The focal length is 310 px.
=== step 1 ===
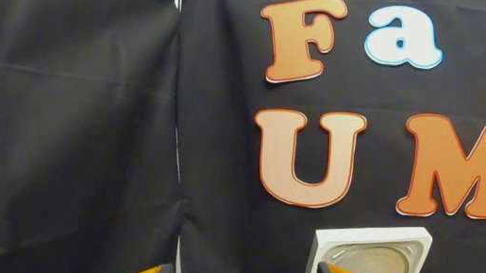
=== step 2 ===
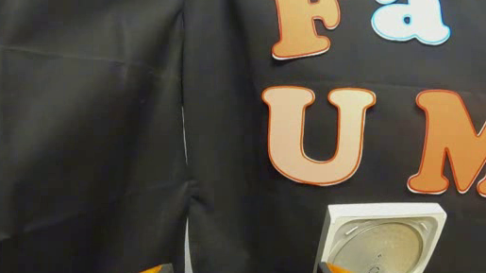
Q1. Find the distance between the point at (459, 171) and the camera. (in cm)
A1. That's 64.0cm.

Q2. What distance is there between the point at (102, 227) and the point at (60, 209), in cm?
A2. It's about 14.4cm.

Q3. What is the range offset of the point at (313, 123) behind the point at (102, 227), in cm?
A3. I'd say 16.2cm.

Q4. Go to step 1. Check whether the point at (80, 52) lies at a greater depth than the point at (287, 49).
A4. No

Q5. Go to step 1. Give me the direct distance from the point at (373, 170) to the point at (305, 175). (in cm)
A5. Just about 19.4cm.

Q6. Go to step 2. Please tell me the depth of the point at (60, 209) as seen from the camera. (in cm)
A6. I'd estimate 55.6cm.

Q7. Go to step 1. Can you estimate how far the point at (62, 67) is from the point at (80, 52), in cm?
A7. I'd say 7.4cm.

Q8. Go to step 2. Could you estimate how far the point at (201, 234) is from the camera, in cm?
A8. About 99.2cm.

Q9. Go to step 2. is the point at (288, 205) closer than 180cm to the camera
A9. Yes

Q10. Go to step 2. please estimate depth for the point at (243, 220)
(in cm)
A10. 97.4cm or so.

